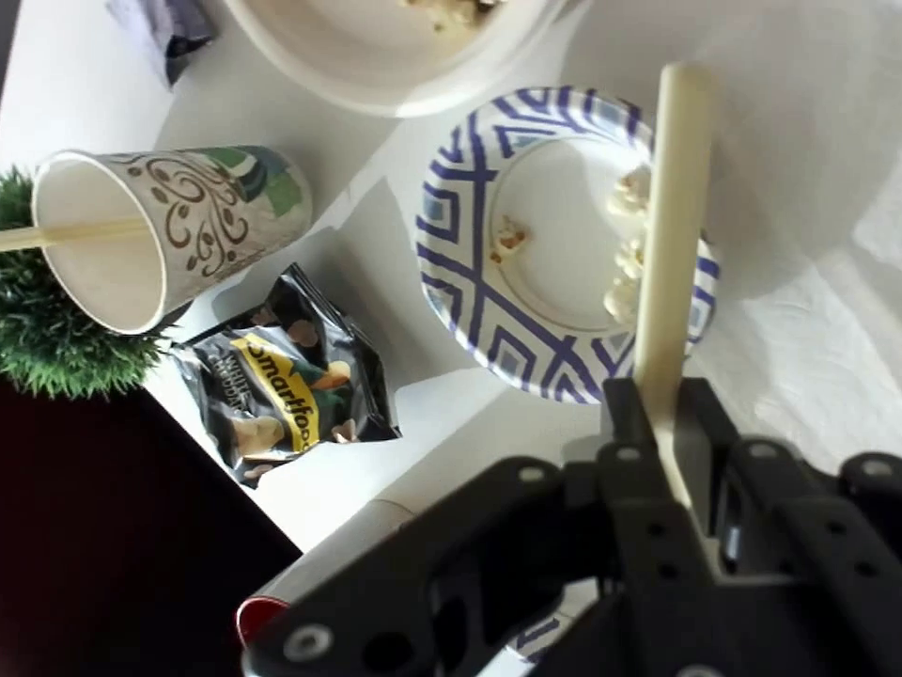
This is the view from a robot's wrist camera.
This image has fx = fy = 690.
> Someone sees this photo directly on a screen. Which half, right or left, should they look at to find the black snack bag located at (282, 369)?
Left
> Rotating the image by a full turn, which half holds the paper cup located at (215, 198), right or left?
Left
